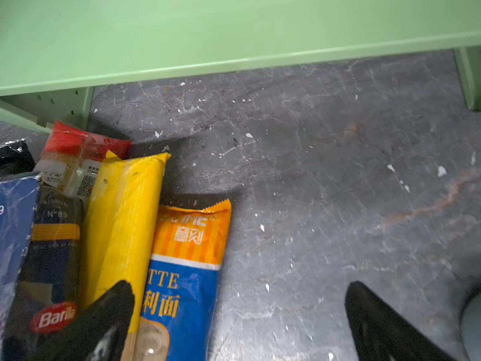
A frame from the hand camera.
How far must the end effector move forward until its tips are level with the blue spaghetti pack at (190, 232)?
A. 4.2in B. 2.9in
A
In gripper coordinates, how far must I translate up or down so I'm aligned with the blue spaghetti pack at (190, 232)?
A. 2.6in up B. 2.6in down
B
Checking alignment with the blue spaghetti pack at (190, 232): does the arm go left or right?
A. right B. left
B
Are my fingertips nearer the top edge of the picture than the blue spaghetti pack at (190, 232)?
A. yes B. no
B
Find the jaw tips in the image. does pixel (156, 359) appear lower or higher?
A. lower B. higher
A
